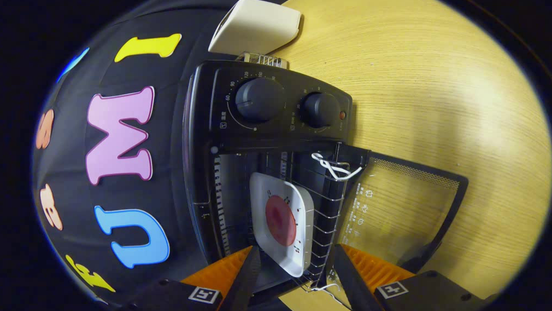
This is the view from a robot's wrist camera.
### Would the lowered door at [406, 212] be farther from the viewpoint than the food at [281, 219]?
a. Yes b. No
b

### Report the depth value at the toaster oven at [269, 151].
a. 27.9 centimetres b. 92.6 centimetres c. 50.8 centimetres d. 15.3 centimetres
d

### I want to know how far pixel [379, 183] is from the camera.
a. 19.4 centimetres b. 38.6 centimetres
a

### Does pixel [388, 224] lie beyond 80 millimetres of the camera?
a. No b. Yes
b

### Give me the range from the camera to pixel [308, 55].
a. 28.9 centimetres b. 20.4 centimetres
a

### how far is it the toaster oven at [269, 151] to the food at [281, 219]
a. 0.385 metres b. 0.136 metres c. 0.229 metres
b

